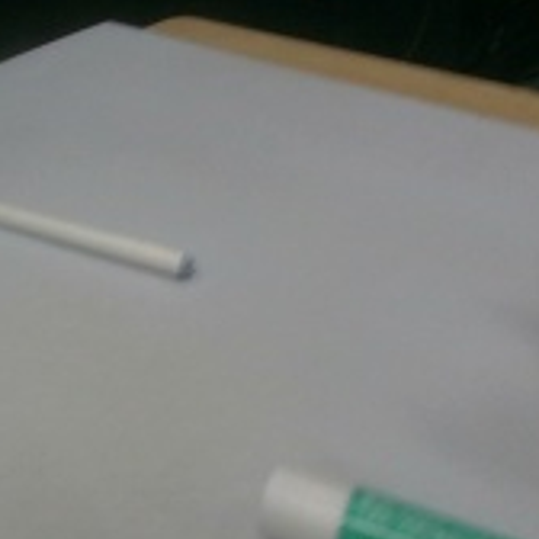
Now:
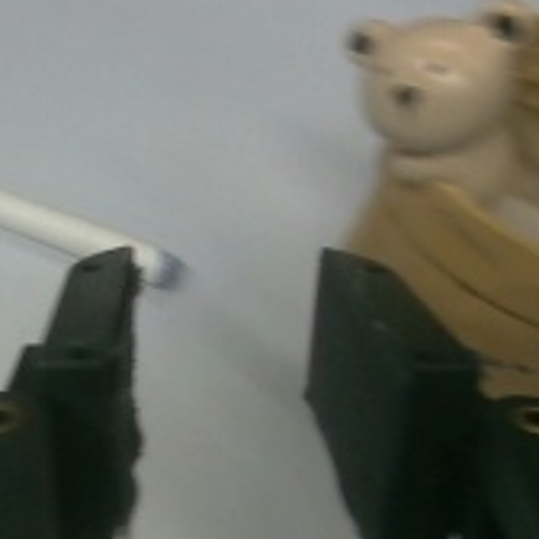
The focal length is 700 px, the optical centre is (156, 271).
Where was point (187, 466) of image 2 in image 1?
[196, 361]
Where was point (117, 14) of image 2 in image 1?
[165, 152]
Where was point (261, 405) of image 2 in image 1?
[246, 333]
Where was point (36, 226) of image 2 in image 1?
[107, 242]
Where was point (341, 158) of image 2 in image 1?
[307, 222]
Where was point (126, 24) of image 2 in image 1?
[171, 157]
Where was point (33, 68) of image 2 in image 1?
[108, 176]
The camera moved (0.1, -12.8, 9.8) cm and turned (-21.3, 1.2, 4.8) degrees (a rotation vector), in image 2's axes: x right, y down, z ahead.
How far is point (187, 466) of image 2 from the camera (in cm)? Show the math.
In image 1: (196, 361)
Lens distortion: small
Corrected for the turn = (196, 361) rotated by (21.3, -1.2, -4.8) degrees = (178, 94)
Parallax in y = 94 − 466 = -372 px
Pixels from centre = 94 − 271 = -177 px
Depth = (focal length × move down − pixels from centre × move ahead) / parallax = (700 × (-12.8) − (-177) × 9.8) / (-372) = (-8960 − (-1734.6)) / (-372) = -7225.4 / (-372) = 19.4 cm
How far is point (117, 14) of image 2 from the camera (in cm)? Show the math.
In image 1: (165, 152)
Lens distortion: small
Corrected for the turn = (165, 152) rotated by (21.3, -1.2, -4.8) degrees = (127, -148)
Parallax in y = -148 − 14 = -162 px
Pixels from centre = -148 − 271 = -419 px
Depth = (focal length × move down − pixels from centre × move ahead) / parallax = (700 × (-12.8) − (-419) × 9.8) / (-162) = (-8960 − (-4106.2)) / (-162) = -4853.8 / (-162) = 30.0 cm
